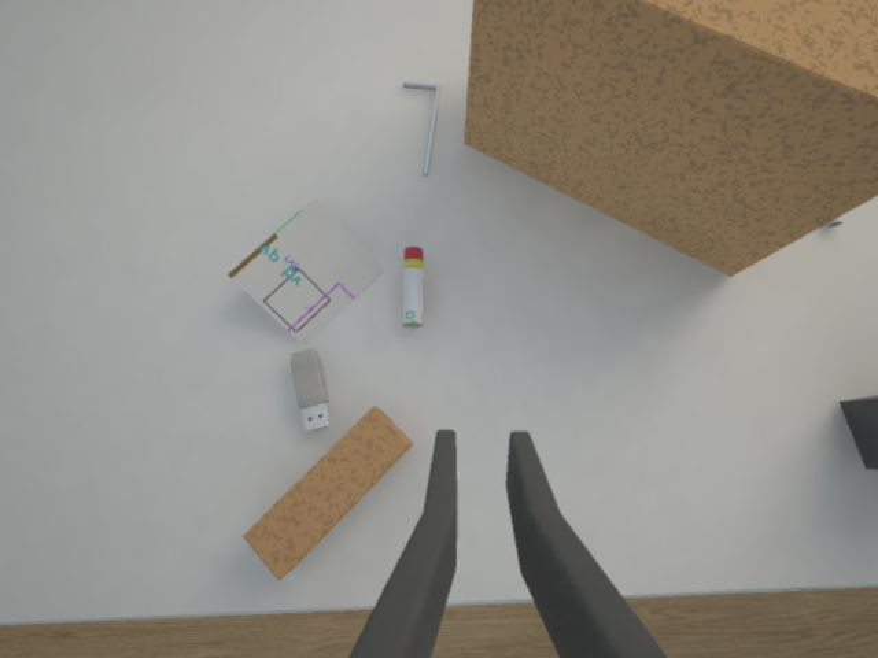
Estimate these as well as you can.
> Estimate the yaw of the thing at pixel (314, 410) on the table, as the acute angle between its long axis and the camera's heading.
Approximately 11 deg.
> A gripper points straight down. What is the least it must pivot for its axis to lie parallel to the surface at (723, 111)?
Approximately 0 deg.
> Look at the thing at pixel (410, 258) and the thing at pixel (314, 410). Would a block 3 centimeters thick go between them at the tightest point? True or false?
True.
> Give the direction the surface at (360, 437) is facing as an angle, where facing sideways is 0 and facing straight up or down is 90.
Approximately 90 deg.
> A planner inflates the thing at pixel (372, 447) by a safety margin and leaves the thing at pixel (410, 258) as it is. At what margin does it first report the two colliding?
Approximately 4 centimeters.
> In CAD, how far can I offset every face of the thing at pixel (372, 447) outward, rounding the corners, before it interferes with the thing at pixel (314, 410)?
Approximately 1 centimeter.
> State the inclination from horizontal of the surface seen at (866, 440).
Approximately 90 deg.
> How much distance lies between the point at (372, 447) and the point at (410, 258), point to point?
Approximately 10 centimeters.
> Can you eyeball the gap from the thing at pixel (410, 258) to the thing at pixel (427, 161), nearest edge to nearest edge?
Approximately 5 centimeters.
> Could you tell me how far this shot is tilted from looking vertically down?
Approximately 14 deg.
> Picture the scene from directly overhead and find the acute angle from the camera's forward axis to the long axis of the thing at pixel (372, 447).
Approximately 48 deg.
